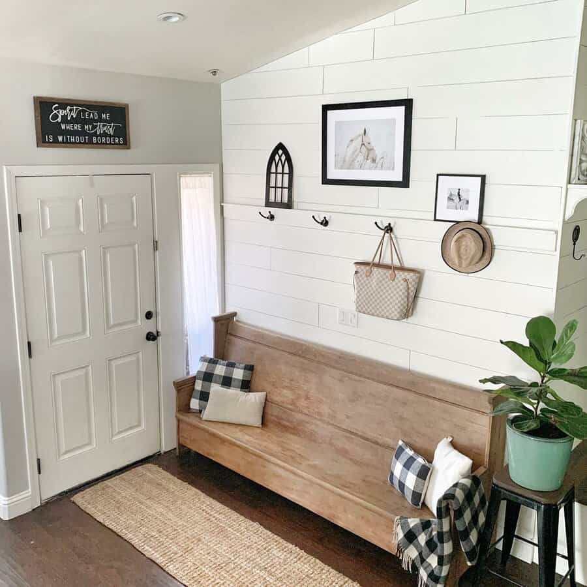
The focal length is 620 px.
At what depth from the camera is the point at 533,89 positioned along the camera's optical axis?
2.64 metres

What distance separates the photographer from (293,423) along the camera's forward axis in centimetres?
363

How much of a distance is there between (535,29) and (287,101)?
4.82 ft

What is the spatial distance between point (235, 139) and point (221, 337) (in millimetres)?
1303

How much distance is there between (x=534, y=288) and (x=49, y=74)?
2631mm

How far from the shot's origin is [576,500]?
283cm

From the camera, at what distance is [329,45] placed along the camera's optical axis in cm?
337

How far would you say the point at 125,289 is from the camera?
3.71 metres

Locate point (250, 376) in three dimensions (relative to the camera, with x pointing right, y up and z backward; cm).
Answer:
(-28, -53, -390)

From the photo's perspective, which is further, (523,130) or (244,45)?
(244,45)

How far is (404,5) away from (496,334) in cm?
166

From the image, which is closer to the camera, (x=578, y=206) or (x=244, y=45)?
(x=578, y=206)

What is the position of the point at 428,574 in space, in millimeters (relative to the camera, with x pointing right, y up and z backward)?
(565, -1179, -2582)

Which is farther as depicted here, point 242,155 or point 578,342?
point 242,155

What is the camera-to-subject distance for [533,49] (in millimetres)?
2619

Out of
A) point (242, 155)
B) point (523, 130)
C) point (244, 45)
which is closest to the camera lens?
point (523, 130)

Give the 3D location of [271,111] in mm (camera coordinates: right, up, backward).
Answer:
(-132, 1104, -3725)

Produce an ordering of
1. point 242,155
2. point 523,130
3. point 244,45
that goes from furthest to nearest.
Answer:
point 242,155
point 244,45
point 523,130

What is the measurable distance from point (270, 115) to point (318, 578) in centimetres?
258

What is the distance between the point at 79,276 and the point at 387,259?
1721 millimetres

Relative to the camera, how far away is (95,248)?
11.5 ft

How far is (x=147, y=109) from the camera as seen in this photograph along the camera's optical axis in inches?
143

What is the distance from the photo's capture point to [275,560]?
2.97 meters
